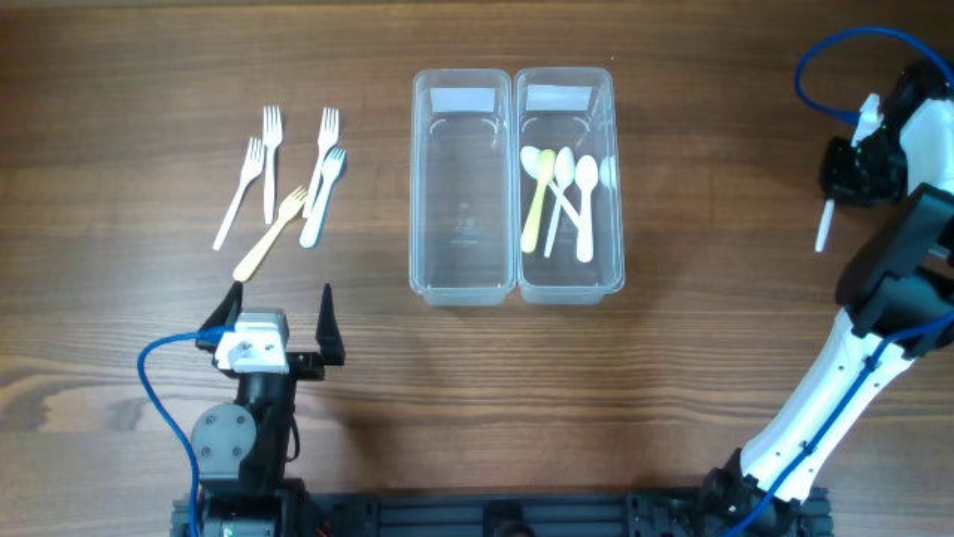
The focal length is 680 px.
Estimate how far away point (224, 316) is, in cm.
71.2
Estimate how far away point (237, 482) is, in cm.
57.6
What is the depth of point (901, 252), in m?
0.57
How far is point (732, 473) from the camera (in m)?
0.71
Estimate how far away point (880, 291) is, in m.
0.58
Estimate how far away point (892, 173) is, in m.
0.82
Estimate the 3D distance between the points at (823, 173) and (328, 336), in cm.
65.3
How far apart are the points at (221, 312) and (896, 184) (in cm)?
83.3
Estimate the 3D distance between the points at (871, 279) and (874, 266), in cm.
1.2
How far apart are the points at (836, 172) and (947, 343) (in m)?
0.35
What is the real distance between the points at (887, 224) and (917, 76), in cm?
31.1
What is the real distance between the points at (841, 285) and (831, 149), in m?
0.33
